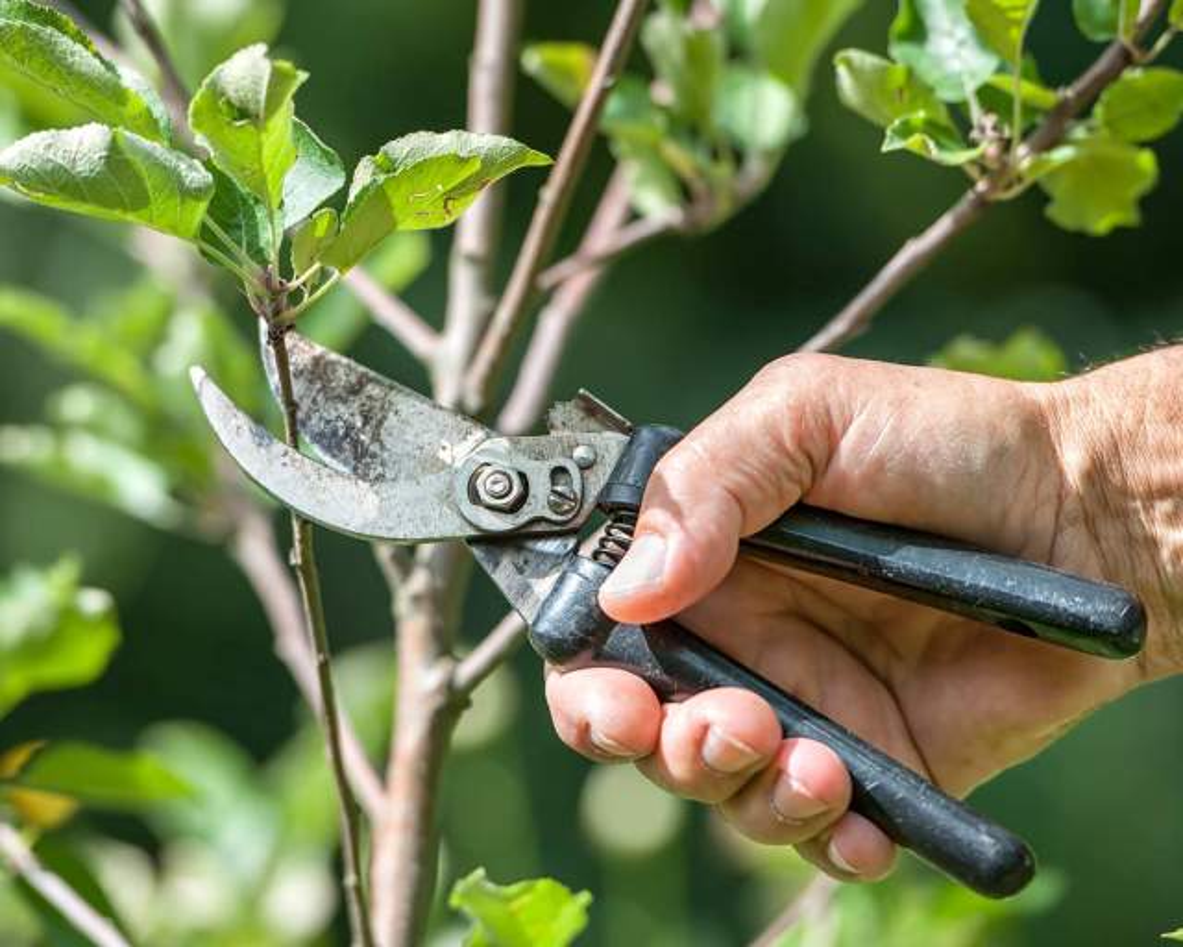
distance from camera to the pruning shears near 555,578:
62.1 cm
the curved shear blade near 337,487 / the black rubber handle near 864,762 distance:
12.5 cm
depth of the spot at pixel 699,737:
59.6 cm
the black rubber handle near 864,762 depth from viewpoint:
59.1 cm
